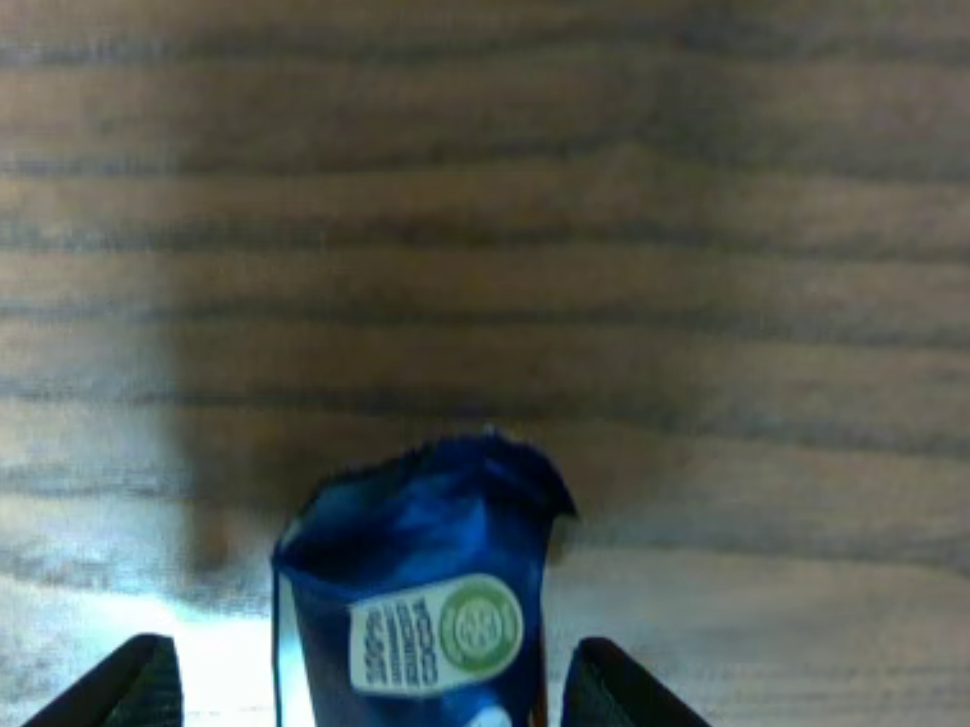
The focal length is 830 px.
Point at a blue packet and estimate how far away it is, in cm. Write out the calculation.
Location: (413, 543)
Endpoints: (275, 639), (541, 639)
Span in pixels = 541 − 275 = 266 px
True span ≈ 2.9 cm
Distance from the camera = focal length × true span ÷ span in pixels = 830 × 2.9 ÷ 266 = 9.0 cm
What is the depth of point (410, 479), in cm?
8.8
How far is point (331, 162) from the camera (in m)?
0.099
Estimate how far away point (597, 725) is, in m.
0.081
